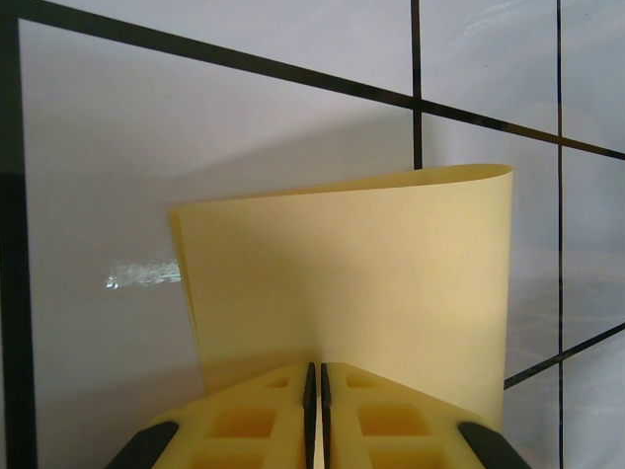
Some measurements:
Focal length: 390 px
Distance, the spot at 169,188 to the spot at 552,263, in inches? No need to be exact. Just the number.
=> 7
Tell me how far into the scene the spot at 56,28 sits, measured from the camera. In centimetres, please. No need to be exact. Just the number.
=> 7
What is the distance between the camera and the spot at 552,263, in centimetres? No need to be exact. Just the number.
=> 17
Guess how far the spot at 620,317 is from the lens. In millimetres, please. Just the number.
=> 226
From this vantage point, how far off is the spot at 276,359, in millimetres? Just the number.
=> 91
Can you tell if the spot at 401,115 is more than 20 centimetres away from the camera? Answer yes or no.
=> No.
